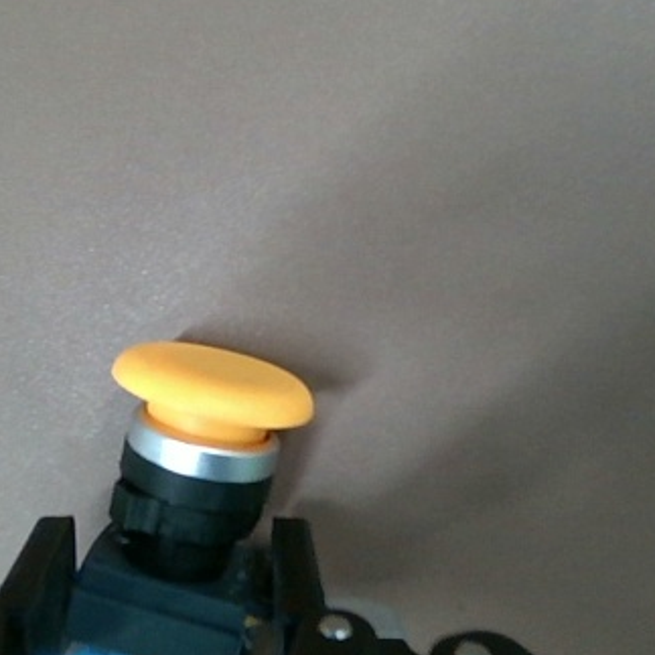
**Can you tell how far the yellow button is from the camera, in mm?**
around 140 mm

**How much does the yellow button measure along its longest side, in mm?**
around 38 mm

